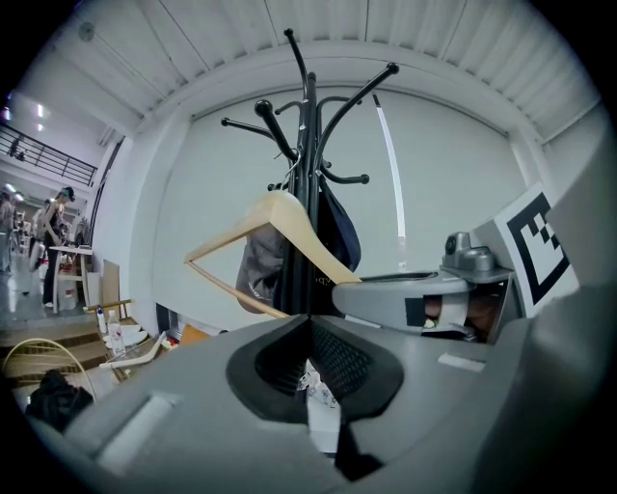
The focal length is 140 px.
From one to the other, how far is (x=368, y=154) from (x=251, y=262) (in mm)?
847

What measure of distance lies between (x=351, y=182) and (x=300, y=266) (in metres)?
0.195

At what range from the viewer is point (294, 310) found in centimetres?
21.4

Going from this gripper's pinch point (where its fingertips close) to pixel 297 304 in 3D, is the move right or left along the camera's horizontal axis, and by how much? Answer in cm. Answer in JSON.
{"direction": "left", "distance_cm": 2.6}

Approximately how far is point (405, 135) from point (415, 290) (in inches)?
44.35

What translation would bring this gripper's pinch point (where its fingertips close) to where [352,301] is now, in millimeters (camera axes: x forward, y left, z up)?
(2, -27, 8)

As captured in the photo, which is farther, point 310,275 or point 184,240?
point 184,240

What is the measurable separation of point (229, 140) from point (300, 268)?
48.14 inches

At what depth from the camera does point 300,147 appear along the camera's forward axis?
0.234 metres

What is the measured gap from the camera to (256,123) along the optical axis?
34.19 inches

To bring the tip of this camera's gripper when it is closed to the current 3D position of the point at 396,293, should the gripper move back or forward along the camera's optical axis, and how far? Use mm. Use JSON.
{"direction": "back", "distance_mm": 28}

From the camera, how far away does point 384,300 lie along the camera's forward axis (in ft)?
0.294

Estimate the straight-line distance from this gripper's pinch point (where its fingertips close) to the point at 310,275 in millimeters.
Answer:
105

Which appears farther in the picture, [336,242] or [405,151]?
[405,151]

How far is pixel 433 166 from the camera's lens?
0.665 metres

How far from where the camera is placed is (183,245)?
32.90 inches

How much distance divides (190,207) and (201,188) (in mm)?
159

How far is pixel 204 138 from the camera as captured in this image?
0.945 meters

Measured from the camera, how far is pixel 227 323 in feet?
2.376

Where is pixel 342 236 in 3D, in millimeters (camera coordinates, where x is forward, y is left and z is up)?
(232, -55, 14)

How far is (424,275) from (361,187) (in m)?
0.698

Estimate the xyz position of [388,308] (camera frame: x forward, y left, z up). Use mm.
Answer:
(87, -54, -43)

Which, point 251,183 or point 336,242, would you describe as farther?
point 251,183

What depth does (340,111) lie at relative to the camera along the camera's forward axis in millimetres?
198

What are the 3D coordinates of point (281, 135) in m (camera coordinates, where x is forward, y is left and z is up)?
(0.165, 0.037, 0.147)

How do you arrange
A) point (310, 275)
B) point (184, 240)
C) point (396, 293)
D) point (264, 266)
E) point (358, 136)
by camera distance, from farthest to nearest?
point (184, 240) > point (358, 136) > point (264, 266) > point (310, 275) > point (396, 293)

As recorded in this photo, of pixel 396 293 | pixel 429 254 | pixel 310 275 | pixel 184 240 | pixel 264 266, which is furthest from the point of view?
pixel 184 240
